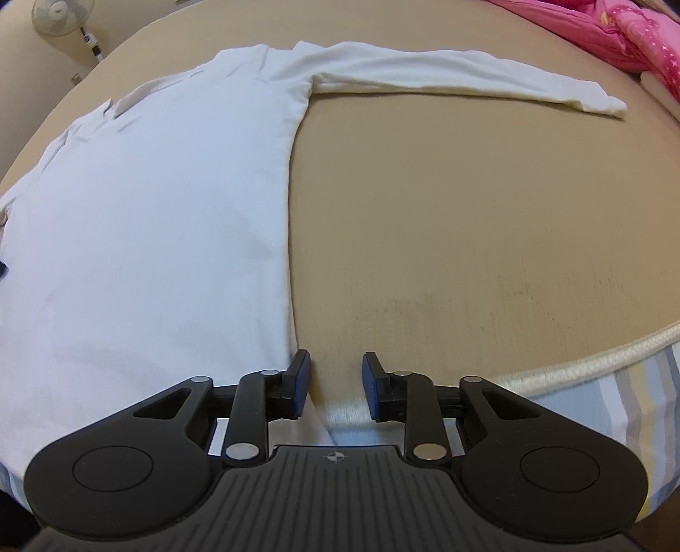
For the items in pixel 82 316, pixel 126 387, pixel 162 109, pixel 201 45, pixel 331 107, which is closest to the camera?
pixel 126 387

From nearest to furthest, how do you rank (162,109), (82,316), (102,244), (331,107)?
1. (82,316)
2. (102,244)
3. (331,107)
4. (162,109)

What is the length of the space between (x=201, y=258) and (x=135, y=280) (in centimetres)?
5.7

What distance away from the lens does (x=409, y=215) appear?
0.658ft

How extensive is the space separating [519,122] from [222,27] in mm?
674

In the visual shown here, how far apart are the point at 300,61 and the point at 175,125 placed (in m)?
0.159

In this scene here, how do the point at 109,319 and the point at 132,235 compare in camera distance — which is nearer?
the point at 109,319

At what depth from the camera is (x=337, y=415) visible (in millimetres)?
146

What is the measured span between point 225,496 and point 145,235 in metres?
0.228

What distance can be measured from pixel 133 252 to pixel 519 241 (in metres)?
0.277

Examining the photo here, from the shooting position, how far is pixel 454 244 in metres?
0.187

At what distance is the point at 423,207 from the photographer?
7.97 inches

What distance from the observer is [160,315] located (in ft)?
0.598

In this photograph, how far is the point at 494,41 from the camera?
1.206ft

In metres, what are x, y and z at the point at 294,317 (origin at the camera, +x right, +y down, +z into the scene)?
(-0.023, 0.019, 0.175)

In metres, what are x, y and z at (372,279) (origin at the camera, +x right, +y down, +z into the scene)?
(0.021, -0.002, 0.181)

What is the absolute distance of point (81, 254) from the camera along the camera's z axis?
0.219 m

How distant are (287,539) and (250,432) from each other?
32 mm

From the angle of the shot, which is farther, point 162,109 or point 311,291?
point 162,109

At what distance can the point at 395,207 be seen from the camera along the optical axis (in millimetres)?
205

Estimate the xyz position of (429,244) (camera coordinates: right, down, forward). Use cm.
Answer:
(5.7, -2.4, 18.9)

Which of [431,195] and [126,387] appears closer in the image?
[126,387]

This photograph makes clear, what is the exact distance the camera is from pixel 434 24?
0.407 m
